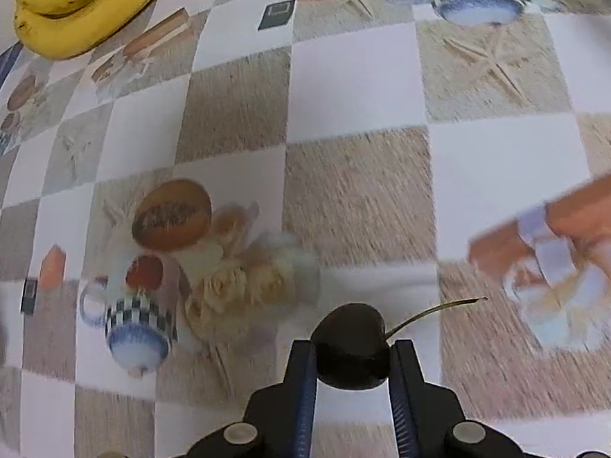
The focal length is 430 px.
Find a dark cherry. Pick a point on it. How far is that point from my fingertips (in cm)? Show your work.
Where the fingertips would meet: pixel (350, 361), depth ≈ 12.9 cm
Dark cherry: pixel (351, 347), depth ≈ 12.5 cm
Ahead = object depth - fingertip depth = 12.5 - 12.9 = -0.4 cm
Right of the fingertips ≈ 0.0 cm
Down from the fingertips ≈ -0.6 cm
Straight-line distance = √(ahead² + right² + down²) = √((-0.4)² + 0.0² + (-0.6)²) = 0.7 cm
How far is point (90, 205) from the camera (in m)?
0.23
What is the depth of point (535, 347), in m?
0.14
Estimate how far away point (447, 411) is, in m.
0.09
